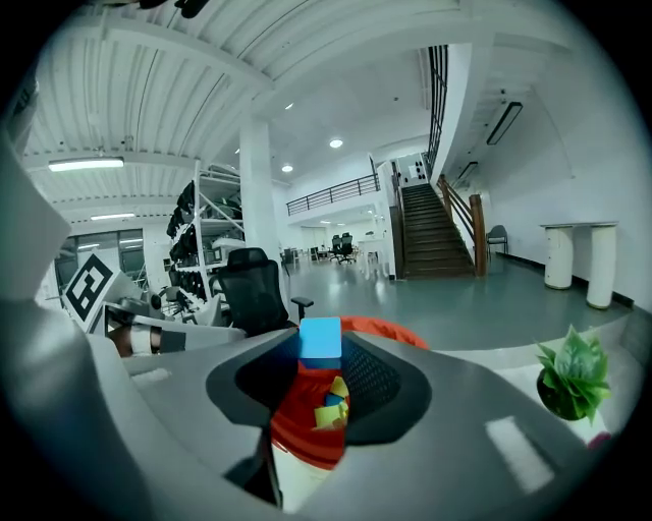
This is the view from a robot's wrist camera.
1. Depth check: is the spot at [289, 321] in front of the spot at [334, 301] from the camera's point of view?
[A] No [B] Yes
B
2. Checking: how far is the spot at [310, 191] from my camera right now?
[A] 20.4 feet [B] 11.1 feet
A
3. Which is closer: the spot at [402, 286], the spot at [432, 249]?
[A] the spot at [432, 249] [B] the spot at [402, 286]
B
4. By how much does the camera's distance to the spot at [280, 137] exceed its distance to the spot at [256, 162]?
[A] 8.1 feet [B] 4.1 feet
A
